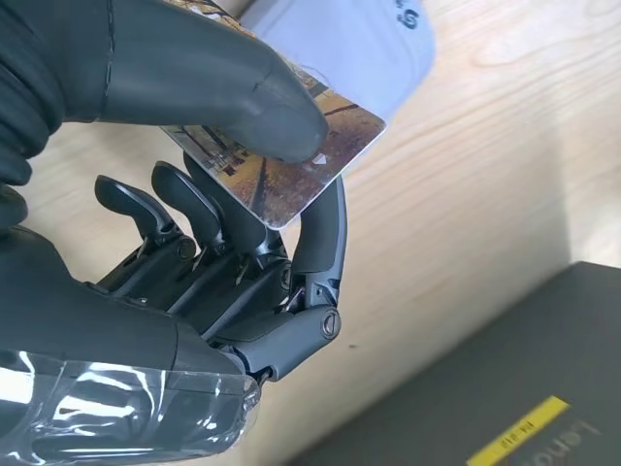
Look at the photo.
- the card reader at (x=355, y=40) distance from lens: 210 mm
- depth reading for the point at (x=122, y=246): 222 mm
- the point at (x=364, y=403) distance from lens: 342 mm
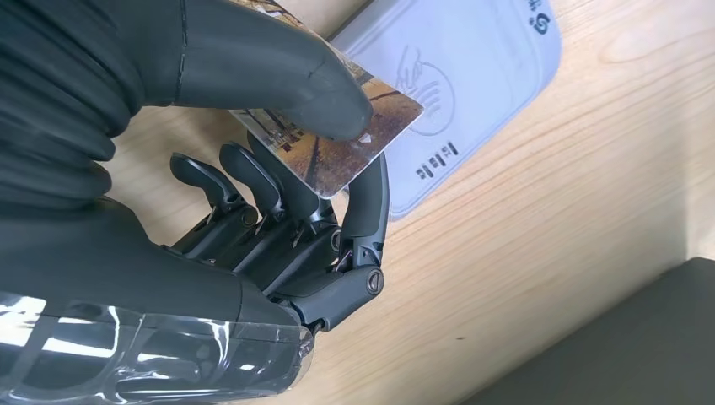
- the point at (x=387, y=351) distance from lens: 264 mm
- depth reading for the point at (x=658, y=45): 227 mm
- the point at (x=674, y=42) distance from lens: 230 mm
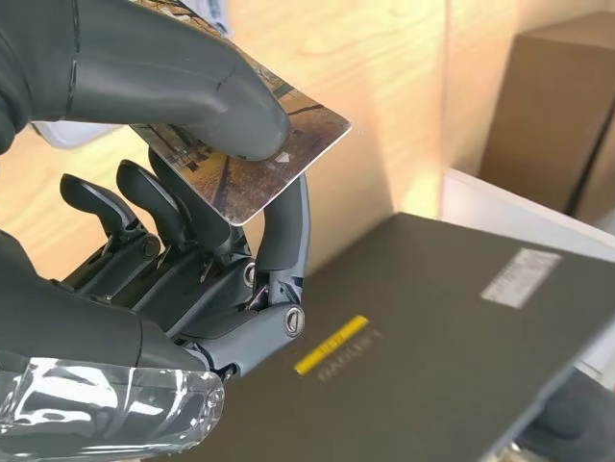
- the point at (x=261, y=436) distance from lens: 286 mm
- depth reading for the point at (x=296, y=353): 345 mm
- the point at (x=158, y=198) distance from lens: 151 mm
